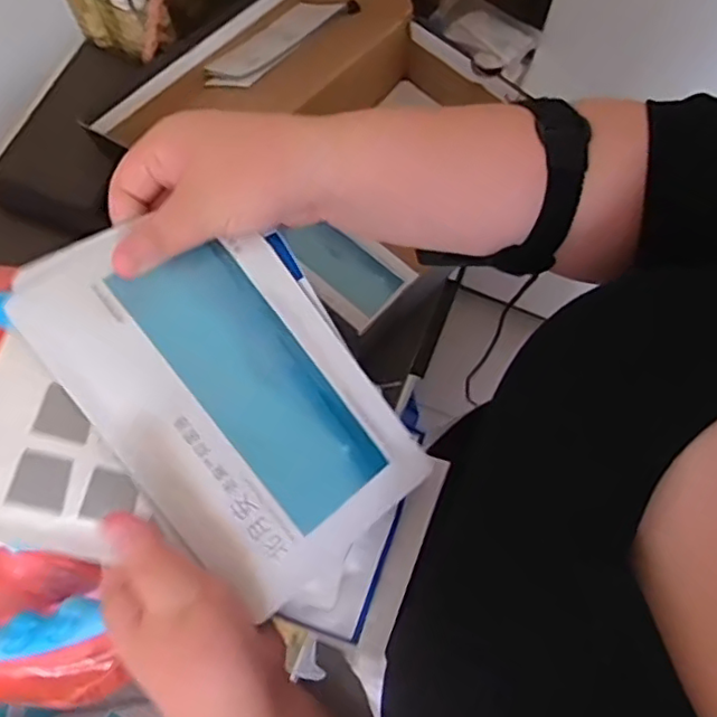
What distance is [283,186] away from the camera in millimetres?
305

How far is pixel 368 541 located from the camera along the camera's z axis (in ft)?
1.07

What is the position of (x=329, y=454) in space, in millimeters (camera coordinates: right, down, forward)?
(-14, 47, 318)

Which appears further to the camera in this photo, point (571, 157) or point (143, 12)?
point (143, 12)

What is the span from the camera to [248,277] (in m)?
0.32

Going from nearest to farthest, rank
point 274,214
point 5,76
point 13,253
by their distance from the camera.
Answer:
point 274,214, point 13,253, point 5,76

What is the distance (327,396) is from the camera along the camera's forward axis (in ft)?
1.05

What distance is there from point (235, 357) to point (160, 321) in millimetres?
38

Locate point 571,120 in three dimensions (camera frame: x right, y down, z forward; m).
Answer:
(0.108, -0.121, 0.327)

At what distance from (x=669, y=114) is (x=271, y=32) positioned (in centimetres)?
54.9

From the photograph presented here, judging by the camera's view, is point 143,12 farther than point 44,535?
Yes

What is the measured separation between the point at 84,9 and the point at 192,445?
2.056 ft

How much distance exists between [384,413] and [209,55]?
61.1 centimetres

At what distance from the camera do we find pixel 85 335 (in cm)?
29.4

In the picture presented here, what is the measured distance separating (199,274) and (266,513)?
0.12 metres

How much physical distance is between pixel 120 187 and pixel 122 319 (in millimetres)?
65

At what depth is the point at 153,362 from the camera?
30.0 centimetres

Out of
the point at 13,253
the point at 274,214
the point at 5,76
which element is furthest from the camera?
the point at 5,76

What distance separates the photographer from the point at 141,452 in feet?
0.97

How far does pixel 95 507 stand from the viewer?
0.957ft

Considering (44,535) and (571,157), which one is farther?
(571,157)

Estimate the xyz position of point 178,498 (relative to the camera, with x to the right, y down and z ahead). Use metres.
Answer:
(-0.081, 0.063, 0.299)

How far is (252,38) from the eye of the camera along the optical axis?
0.76 metres
